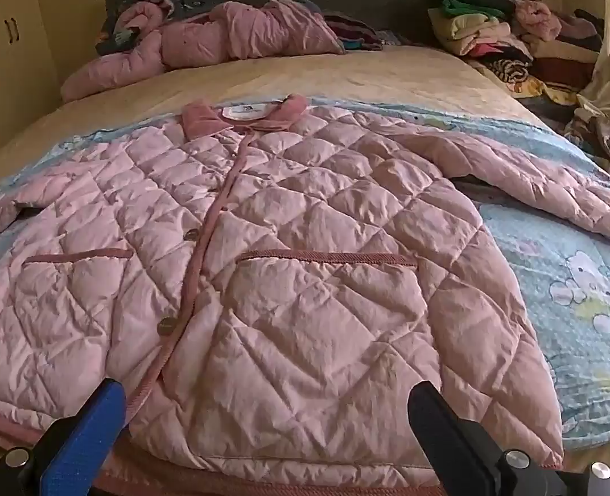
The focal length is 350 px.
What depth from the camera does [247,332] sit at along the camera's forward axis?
8.58 inches

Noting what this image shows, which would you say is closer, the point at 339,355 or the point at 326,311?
the point at 339,355

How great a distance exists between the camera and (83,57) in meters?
2.094

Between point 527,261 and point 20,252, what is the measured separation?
1.820 feet

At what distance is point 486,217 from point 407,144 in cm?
15.1

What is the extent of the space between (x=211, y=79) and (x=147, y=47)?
24.16 inches

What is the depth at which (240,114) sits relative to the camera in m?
0.618

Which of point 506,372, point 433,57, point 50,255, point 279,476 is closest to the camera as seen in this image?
point 279,476

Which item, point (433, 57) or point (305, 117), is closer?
point (305, 117)

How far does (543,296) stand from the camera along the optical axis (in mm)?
271

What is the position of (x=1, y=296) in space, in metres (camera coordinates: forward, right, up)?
(0.256, -0.309, -0.041)

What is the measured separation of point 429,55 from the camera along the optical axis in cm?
136.7

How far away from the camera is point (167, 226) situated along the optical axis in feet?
1.050

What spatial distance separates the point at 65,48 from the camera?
202.0 centimetres

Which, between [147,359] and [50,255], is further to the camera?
[50,255]

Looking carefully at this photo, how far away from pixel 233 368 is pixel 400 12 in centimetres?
217.1

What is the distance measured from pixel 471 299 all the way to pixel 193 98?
0.912m

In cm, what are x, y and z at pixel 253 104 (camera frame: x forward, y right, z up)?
(65.1, -9.6, 28.8)

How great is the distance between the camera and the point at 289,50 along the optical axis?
1.340m

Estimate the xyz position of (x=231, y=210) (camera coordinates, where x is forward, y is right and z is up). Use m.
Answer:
(0.344, -0.073, 0.038)

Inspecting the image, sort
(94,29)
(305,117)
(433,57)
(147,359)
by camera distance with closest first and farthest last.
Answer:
(147,359)
(305,117)
(433,57)
(94,29)

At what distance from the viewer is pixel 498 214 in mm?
372

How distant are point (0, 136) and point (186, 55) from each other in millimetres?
1621
